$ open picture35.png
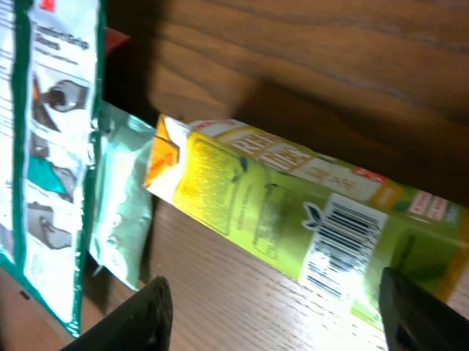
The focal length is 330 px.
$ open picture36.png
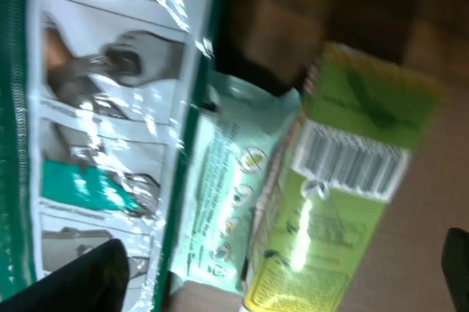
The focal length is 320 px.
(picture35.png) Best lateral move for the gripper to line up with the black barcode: right.
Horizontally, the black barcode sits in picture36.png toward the right.
